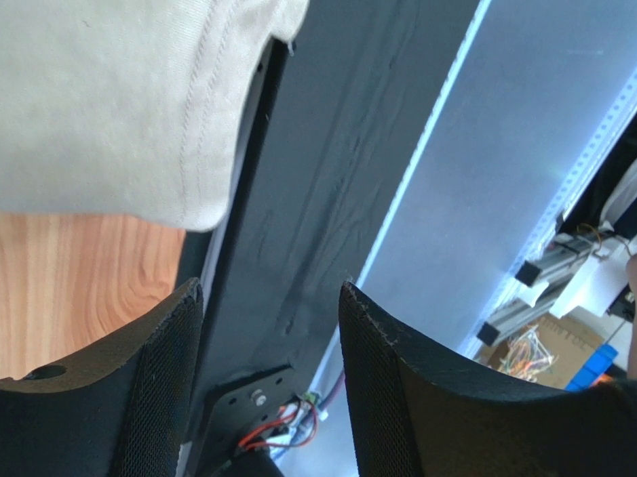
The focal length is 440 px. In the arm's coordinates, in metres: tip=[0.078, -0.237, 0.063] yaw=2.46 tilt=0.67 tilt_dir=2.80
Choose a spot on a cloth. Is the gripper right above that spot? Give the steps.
Cloth: pixel (46, 99)
Spot straight below the gripper: (205, 230)
Offset right in the picture: about -0.041 m
Offset up in the picture: about 0.057 m
Picture right, in the arm's axes = (cos(yaw), sin(yaw)) = (cos(2.46), sin(2.46)) = (-0.777, 0.630)
Picture up, in the arm's axes = (-sin(yaw), cos(yaw)) = (-0.630, -0.777)
Move = offset right * picture right + offset up * picture up = -0.041 * (-0.777, 0.630) + 0.057 * (-0.630, -0.777) = (-0.004, -0.070) m
Target = tip + move = (0.078, -0.237) + (-0.004, -0.070) = (0.074, -0.307) m
Distance to move = sqrt((-0.004)^2 + (-0.070)^2) = 0.070 m
Lined up (within 0.02 m)? 0.070 >= 0.02, so no
